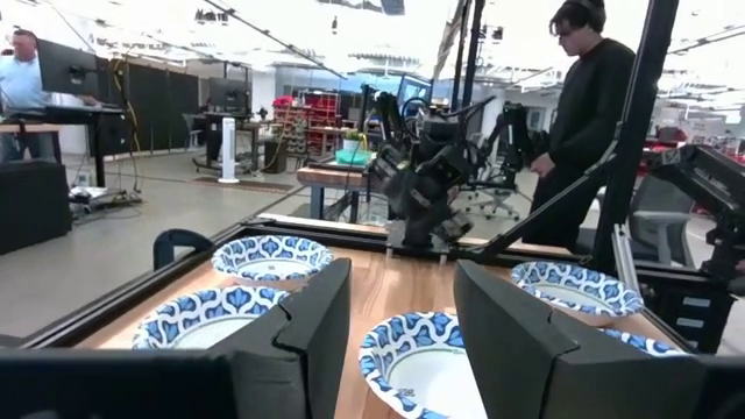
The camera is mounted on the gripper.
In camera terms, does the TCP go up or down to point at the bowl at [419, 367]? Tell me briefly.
Down, in the camera frame.
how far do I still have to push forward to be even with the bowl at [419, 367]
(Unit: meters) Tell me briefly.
Something like 0.237 m.
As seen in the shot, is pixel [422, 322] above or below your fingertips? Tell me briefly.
Pixel [422, 322] appears below the fingertips in the shot.
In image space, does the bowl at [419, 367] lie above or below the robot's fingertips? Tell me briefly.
The bowl at [419, 367] appears below the robot's fingertips in the photo.
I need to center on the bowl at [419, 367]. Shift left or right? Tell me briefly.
Right, that's it.
